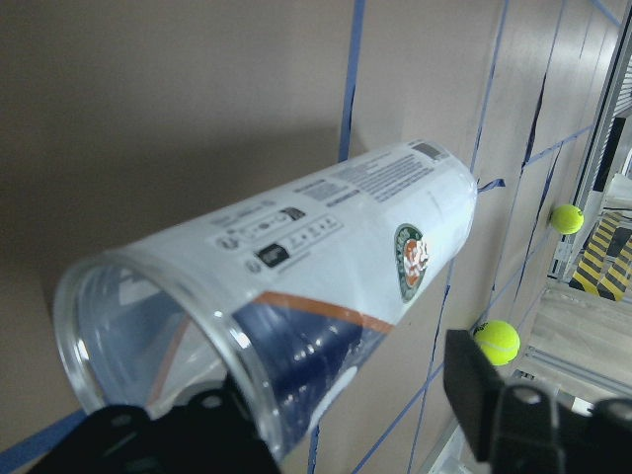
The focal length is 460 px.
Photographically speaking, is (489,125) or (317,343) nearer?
(317,343)

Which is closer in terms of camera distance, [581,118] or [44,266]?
[44,266]

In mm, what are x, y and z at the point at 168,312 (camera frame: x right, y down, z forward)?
(-50, 25, 148)

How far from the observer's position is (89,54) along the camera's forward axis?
12.7cm

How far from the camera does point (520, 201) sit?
61.5 cm

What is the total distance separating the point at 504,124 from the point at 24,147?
0.433 meters

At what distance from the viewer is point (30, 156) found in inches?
4.81

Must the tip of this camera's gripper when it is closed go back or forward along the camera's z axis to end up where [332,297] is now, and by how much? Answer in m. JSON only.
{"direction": "back", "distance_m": 0.029}

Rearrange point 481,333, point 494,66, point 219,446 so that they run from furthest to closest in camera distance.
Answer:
point 481,333 > point 494,66 > point 219,446

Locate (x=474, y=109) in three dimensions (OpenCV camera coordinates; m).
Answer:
(0.123, -0.104, 0.379)

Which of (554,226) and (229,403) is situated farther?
(554,226)

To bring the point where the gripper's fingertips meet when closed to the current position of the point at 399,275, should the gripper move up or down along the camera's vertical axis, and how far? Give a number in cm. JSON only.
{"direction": "up", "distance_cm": 2.5}

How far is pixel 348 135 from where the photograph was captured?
24.2 cm

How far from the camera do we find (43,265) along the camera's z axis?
0.438ft

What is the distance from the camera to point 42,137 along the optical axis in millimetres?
123

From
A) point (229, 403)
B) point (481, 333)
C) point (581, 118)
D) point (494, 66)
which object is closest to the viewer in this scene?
point (229, 403)

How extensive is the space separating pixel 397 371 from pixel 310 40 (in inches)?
12.26

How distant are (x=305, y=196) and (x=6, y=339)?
0.323 ft

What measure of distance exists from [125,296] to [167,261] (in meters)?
0.037

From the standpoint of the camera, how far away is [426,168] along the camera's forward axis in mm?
210

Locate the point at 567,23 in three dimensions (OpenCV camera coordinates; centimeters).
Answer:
(28.3, -24.7, 53.5)

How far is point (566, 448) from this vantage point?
9.6 cm

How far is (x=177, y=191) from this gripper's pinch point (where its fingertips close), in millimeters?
84

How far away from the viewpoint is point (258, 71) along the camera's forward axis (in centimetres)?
17.8

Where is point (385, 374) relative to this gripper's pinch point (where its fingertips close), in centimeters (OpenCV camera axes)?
(4.1, 8.0, 23.5)

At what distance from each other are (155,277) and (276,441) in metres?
0.049

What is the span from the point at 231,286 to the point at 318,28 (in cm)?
13.5
